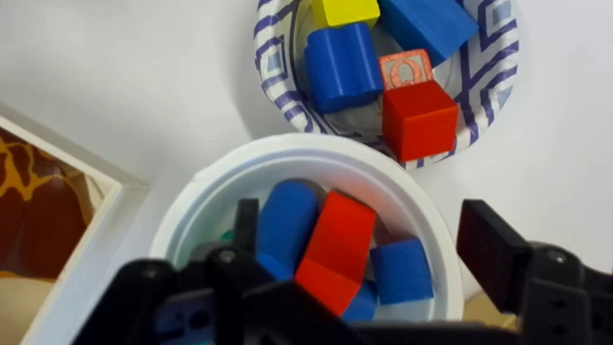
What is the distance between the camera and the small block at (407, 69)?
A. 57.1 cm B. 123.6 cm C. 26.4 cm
C. 26.4 cm
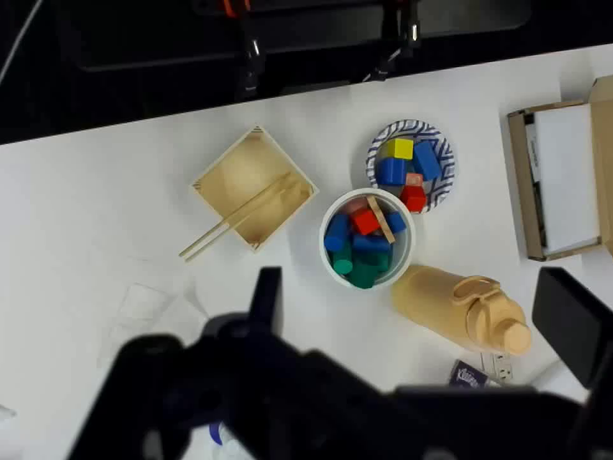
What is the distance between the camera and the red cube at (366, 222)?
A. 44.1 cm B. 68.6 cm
B. 68.6 cm
